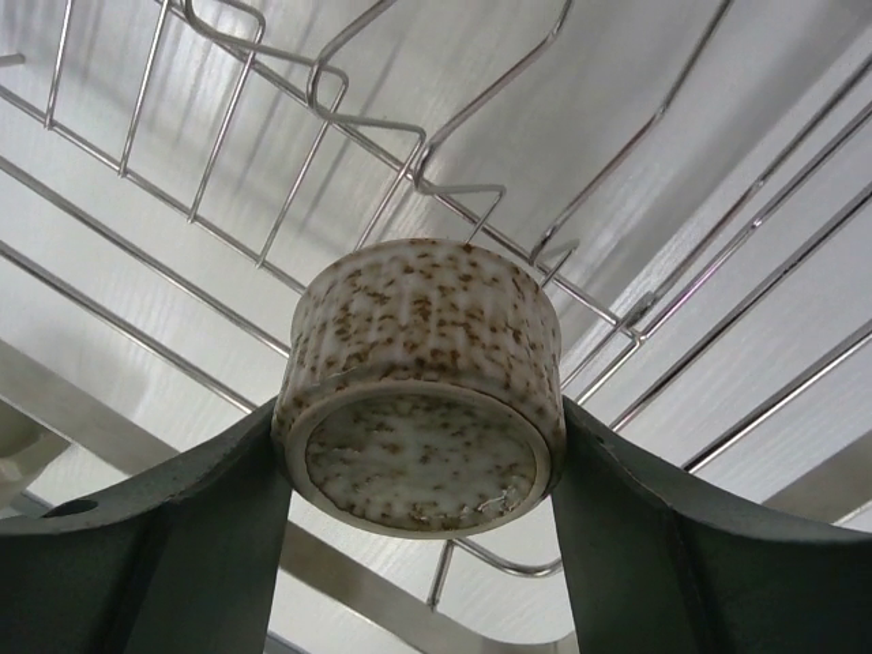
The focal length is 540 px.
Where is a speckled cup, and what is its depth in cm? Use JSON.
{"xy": [418, 428], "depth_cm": 11.2}
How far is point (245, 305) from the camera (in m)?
0.24
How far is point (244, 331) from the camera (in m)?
0.25
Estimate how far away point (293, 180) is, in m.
0.21
